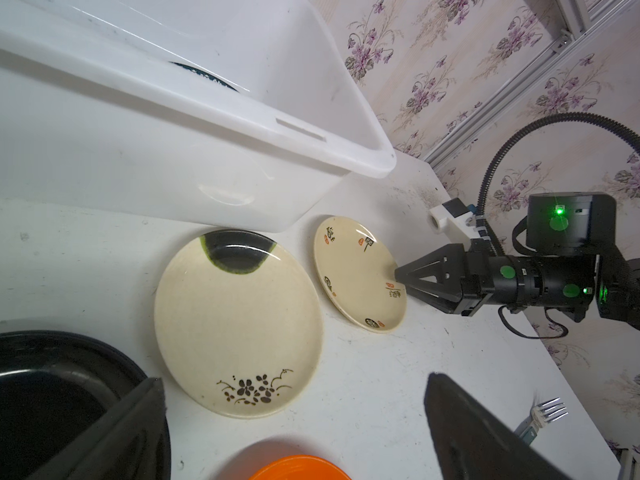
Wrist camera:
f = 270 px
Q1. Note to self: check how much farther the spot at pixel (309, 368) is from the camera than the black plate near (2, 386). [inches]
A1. 4.3

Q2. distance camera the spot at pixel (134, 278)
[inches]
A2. 7.8

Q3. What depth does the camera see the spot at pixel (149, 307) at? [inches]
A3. 7.7

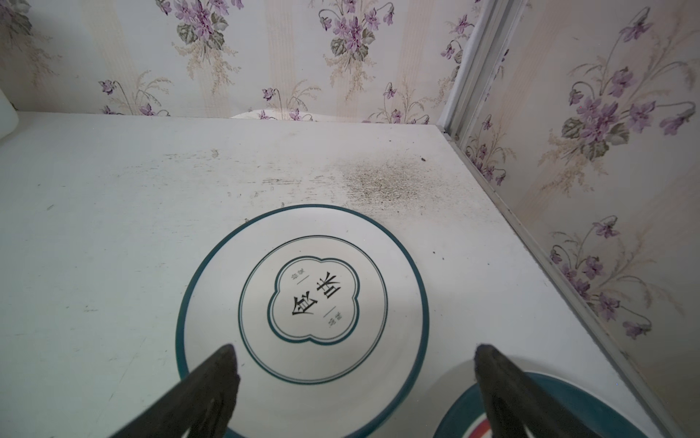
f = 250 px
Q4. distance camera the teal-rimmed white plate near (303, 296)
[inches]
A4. 8.0

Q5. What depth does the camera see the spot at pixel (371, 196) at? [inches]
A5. 11.7

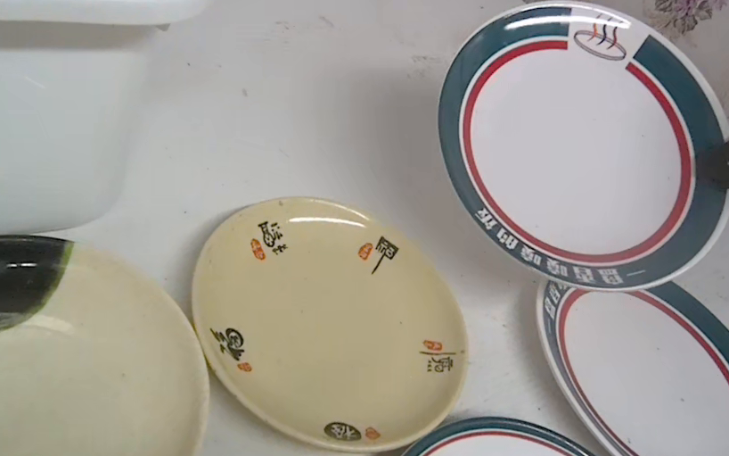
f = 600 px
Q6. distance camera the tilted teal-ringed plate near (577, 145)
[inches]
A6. 14.3

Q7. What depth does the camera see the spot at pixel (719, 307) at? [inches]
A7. 18.9

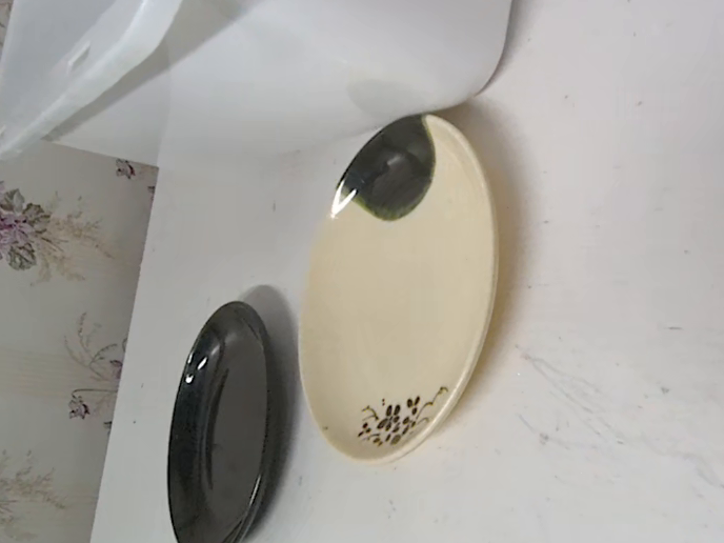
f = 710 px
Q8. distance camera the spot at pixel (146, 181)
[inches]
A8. 31.5

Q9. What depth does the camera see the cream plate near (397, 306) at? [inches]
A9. 13.4

